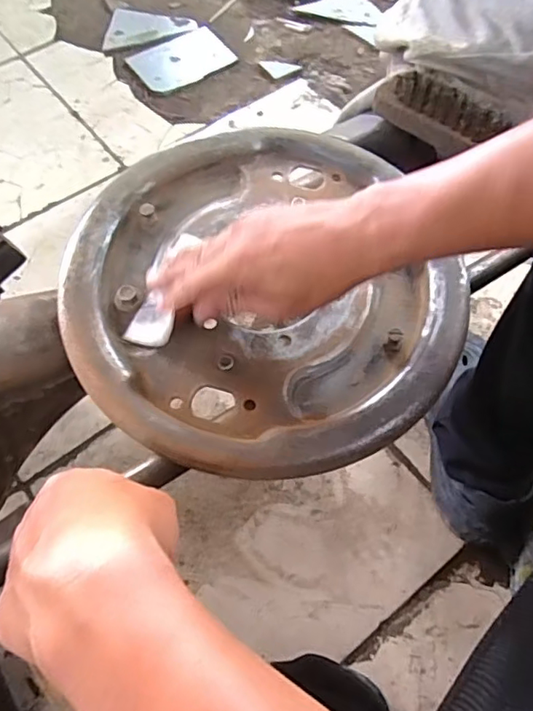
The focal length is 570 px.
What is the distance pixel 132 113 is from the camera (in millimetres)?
1013

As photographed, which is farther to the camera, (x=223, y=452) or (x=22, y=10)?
(x=22, y=10)

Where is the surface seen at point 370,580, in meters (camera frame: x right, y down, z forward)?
(0.122, 0.265, 0.664)

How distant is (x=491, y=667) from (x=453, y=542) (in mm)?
243

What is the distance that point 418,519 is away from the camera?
70.7cm

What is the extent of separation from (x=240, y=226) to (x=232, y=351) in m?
0.092

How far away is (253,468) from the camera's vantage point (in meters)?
0.364

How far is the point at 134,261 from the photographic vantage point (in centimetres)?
44.0

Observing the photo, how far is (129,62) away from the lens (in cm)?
108.6

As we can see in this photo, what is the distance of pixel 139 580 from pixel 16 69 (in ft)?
3.716

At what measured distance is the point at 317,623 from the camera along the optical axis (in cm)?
63.7

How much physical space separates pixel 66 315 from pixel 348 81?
88.3cm

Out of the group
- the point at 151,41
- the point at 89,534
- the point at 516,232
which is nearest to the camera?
the point at 89,534

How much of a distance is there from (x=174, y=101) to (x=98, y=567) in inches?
39.59

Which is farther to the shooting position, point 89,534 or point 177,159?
point 177,159

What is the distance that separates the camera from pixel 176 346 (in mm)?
405

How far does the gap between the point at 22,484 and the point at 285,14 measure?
1.035 meters

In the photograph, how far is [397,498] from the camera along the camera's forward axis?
71.9 cm

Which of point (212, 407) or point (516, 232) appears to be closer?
point (516, 232)

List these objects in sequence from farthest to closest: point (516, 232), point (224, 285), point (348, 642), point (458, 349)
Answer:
point (348, 642) → point (458, 349) → point (224, 285) → point (516, 232)

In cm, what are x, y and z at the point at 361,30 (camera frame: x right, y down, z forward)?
(18.7, -64.0, 111.5)

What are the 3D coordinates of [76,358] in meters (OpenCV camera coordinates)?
(-0.131, 0.002, 0.390)

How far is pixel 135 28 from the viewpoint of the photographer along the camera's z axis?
43.92 inches
